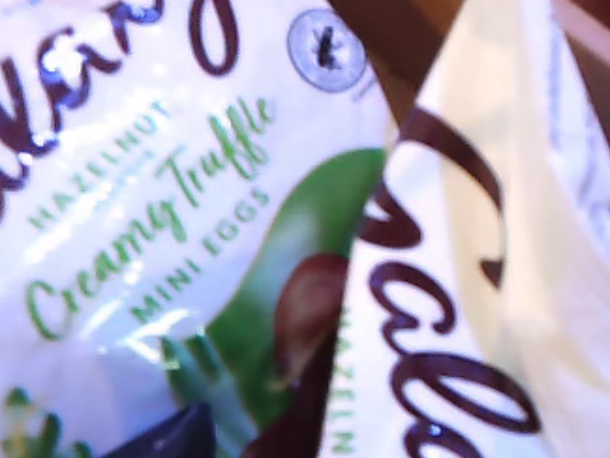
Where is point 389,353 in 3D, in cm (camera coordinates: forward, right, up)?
(11.2, 1.1, -1.7)

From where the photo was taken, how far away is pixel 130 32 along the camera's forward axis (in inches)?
5.17

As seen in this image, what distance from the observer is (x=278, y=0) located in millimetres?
139

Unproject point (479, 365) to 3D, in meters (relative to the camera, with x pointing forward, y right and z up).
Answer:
(0.109, 0.023, -0.018)

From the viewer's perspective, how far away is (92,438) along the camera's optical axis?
12.8cm

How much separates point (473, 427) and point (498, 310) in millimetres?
15

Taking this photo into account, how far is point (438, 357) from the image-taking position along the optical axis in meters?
0.110

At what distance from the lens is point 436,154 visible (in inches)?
4.58

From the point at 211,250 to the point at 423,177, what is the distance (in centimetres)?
3.5

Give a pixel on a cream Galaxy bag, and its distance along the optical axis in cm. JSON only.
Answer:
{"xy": [515, 419], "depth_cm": 10.7}

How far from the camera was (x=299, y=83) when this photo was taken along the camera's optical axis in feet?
0.453

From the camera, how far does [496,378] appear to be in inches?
4.27

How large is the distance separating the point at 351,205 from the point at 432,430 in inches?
1.78

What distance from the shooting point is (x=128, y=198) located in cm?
12.7

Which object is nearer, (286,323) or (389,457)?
(389,457)
